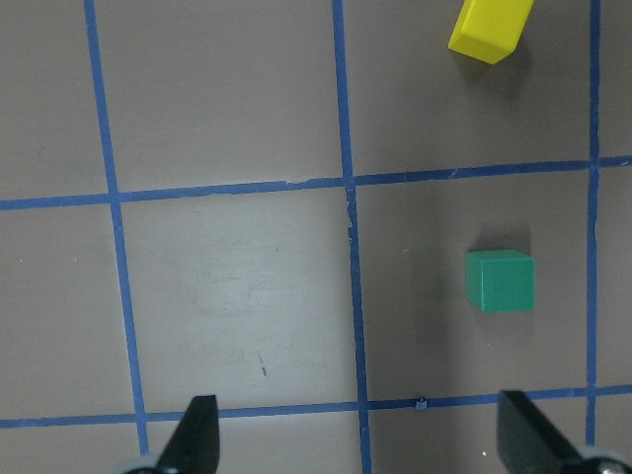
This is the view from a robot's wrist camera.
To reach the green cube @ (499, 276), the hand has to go right.
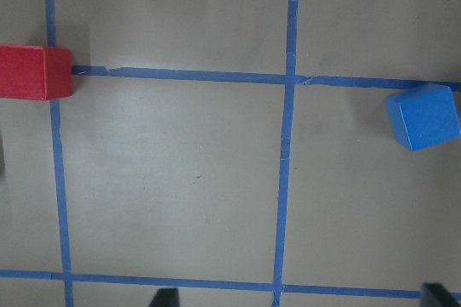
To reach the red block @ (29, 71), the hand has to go left.
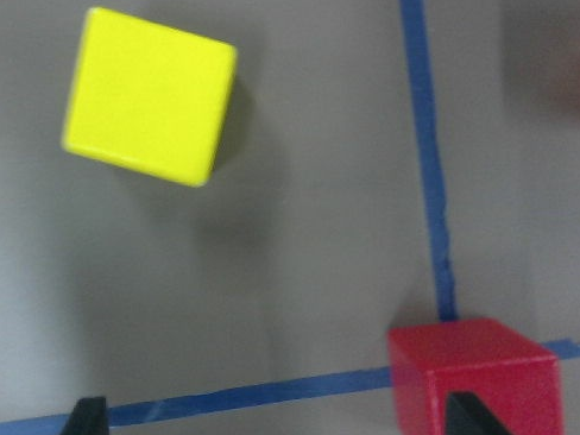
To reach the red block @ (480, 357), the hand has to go right.
